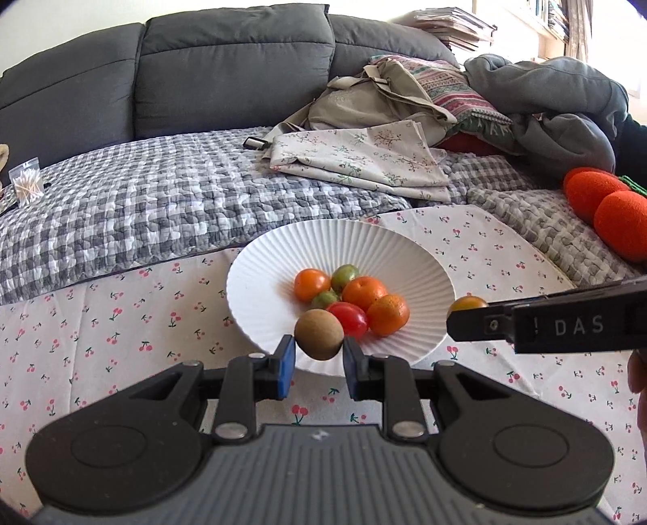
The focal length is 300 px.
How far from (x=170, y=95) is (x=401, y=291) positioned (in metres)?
0.783

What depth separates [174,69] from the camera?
62.7cm

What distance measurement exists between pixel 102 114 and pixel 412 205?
836mm

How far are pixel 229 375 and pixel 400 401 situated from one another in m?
0.051

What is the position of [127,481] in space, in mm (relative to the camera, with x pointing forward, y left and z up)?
(38, 36, -40)

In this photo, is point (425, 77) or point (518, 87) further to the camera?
point (425, 77)

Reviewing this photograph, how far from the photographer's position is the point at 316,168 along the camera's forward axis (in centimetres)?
43.8

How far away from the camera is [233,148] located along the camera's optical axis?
578mm

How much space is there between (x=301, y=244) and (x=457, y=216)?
0.268 m

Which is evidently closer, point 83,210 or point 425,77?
point 83,210

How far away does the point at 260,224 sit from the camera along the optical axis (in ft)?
1.241

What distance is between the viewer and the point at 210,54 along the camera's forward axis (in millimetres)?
643

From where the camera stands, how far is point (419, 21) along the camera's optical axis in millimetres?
916

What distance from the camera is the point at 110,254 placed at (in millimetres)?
312

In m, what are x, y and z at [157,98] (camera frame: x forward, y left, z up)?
(0.641, 0.446, 0.477)

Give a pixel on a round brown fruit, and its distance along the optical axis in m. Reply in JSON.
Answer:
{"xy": [320, 334], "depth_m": 0.149}

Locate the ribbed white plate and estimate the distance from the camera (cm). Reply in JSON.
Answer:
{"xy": [409, 259], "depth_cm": 32.5}

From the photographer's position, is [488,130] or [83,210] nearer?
[83,210]

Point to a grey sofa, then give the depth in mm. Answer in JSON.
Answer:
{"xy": [227, 69], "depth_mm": 662}

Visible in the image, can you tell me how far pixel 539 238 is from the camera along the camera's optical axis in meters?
0.386
